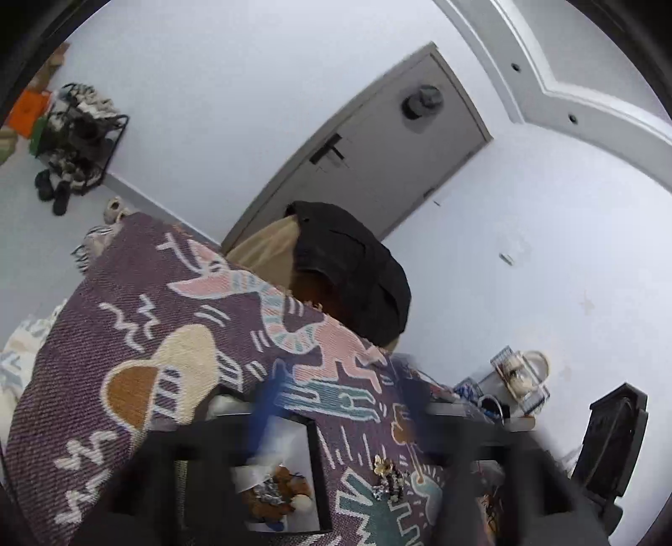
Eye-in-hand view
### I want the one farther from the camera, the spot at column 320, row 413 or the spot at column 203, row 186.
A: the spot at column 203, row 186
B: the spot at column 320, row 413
A

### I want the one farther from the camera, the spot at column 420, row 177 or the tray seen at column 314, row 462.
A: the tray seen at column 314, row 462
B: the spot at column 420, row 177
B

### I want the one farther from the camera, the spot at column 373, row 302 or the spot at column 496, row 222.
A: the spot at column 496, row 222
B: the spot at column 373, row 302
A

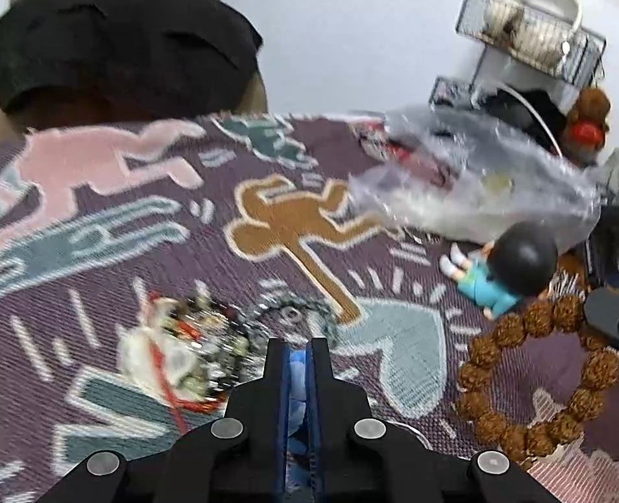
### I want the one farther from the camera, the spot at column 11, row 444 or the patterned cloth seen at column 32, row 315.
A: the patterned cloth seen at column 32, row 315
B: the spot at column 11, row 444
A

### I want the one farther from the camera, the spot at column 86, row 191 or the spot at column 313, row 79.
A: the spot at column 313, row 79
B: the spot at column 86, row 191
A

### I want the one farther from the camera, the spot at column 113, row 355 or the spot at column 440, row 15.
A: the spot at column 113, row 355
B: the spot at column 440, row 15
B

